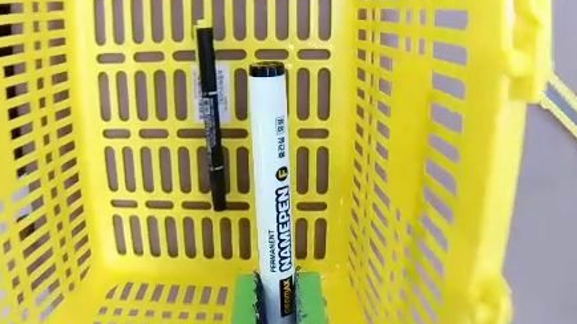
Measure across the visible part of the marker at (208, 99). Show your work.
Physical span ≈ 12.7 cm
Edge pixels: (203, 26), (218, 210)
Span in pixels = √((218 − 203)² + (210 − 26)²) = 185 px
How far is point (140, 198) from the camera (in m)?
0.346
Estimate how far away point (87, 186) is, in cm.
33.9
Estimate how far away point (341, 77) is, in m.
0.312
